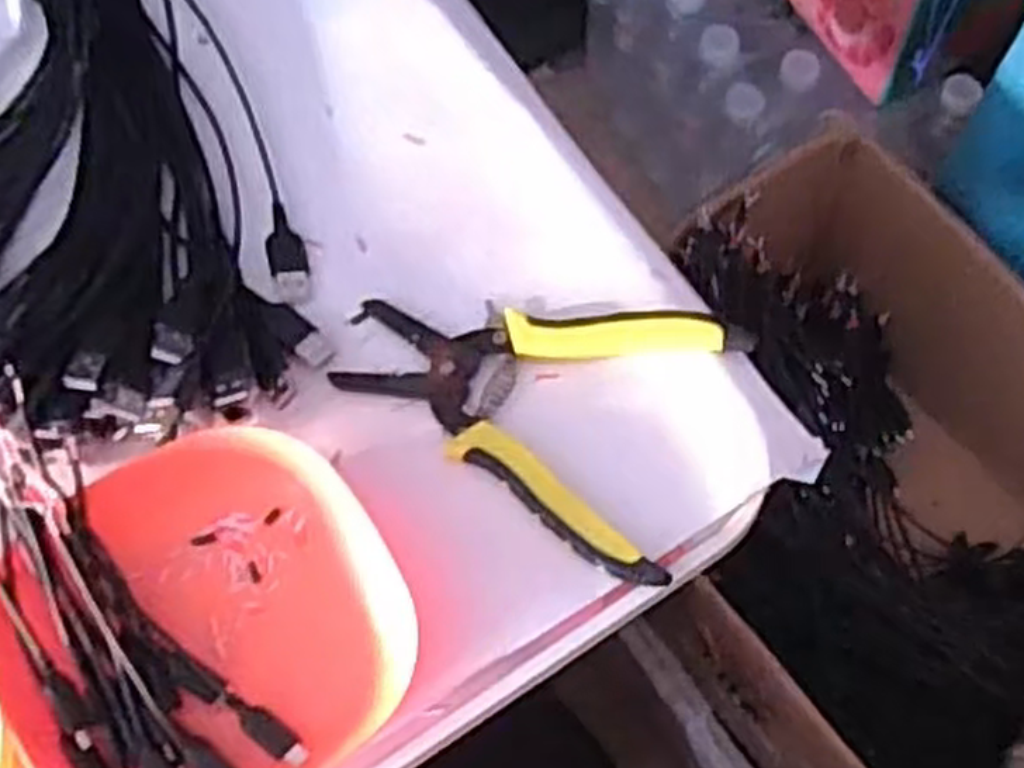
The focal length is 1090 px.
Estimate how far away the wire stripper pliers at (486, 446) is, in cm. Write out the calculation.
Edge pixels: (359, 320), (718, 320)
Actual size across the view: about 14.9 cm
Apparent size = 718 - 359 = 359 px
Depth = focal length * actual size / apparent size = 1090 * 14.9 / 359 = 45.2 cm
